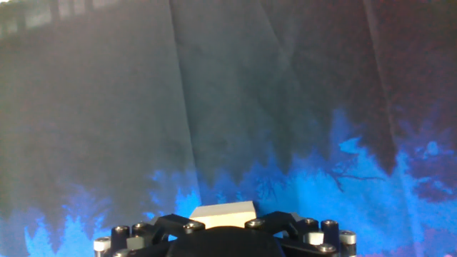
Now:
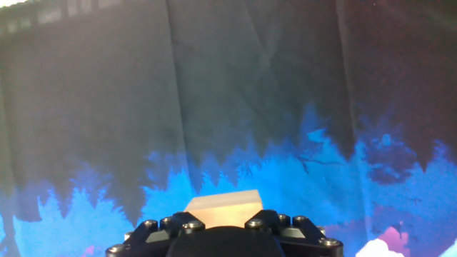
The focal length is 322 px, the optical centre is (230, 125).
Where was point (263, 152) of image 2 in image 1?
[287, 167]
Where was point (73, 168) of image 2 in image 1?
[65, 193]
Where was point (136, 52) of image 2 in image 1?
[136, 56]
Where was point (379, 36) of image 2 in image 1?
[416, 28]
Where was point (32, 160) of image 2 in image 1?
[18, 185]
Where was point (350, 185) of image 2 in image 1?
[393, 205]
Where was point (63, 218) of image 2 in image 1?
[55, 253]
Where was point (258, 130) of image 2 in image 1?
[280, 142]
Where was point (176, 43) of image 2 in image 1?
[182, 45]
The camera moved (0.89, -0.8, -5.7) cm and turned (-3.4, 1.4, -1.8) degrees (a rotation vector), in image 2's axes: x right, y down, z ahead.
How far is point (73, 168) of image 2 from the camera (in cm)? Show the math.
In image 1: (65, 193)
Lens distortion: small
With the camera's turn undone = (65, 193) rotated by (3.4, -1.4, 1.8) degrees = (55, 169)
Parallax in x = 55 - 73 = -18 px
Pixels from centre = 55 - 230 = -175 px
Depth = (focal length * move right - pixels from centre * move ahead) / parallax = (322 * 0.89 - (-175) * (-5.7)) / (-18) = (286.58 - 997.5) / (-18) = -710.92 / (-18) = 39.5 cm
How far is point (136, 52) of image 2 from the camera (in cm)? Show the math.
In image 1: (136, 56)
Lens distortion: small
With the camera's turn undone = (136, 56) rotated by (3.4, -1.4, 1.8) degrees = (128, 32)
Parallax in y = 32 - 52 = -20 px
Pixels from centre = 32 - 125 = -93 px
Depth = (focal length * move down - pixels from centre * move ahead) / parallax = (322 * (-0.8) - (-93) * (-5.7)) / (-20) = (-257.6 - 530.1) / (-20) = -787.7 / (-20) = 39.4 cm
